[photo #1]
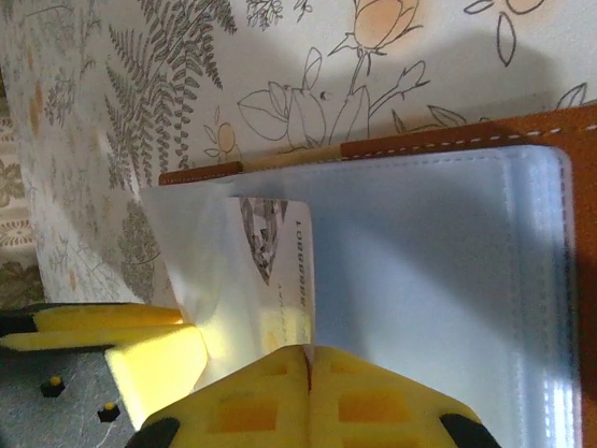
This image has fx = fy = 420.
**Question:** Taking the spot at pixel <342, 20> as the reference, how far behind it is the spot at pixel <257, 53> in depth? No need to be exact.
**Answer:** 3 centimeters

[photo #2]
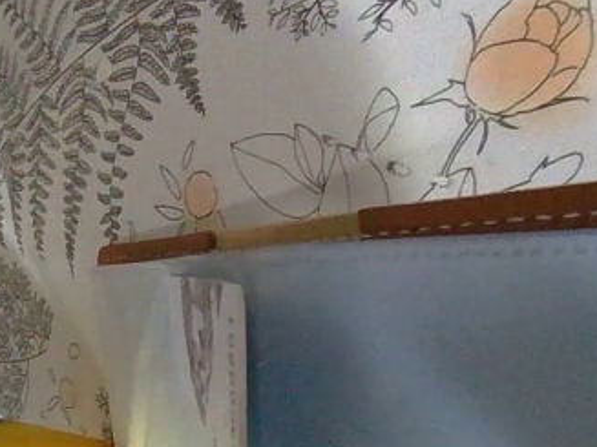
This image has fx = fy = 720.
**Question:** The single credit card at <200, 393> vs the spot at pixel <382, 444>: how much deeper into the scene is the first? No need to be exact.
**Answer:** 2 centimeters

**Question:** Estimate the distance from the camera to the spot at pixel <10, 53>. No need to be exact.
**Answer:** 21 centimeters

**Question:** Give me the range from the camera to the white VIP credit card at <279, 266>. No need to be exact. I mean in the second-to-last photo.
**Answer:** 11 centimeters

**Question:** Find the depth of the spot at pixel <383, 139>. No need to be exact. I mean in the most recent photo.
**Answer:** 12 centimeters

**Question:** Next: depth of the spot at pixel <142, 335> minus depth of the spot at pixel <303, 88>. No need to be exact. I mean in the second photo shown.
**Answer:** 2 centimeters

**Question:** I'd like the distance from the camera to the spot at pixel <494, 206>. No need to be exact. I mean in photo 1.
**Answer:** 7 centimeters

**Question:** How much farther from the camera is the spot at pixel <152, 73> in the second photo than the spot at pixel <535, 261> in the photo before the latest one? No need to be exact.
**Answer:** 9 centimeters

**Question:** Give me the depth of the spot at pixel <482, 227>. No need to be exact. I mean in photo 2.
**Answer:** 11 centimeters

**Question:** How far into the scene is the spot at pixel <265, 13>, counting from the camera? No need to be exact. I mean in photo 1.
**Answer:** 12 centimeters

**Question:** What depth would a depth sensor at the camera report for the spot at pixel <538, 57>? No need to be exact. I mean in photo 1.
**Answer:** 7 centimeters

